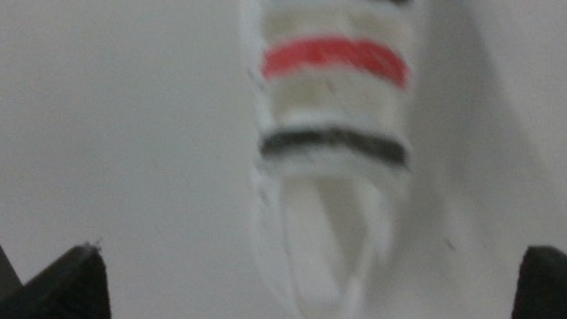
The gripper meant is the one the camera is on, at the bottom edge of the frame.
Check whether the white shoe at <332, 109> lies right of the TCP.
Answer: Yes
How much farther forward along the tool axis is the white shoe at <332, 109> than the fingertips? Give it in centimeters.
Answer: 8.6 centimeters
